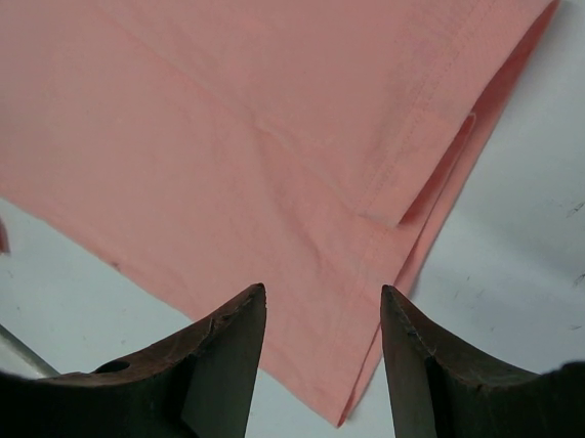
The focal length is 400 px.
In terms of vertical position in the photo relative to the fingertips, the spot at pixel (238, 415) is further down.
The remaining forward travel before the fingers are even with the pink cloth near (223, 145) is 14.1 cm.
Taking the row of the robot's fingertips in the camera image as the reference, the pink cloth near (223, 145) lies above it.
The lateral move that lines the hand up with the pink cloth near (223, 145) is 7.1 cm left.
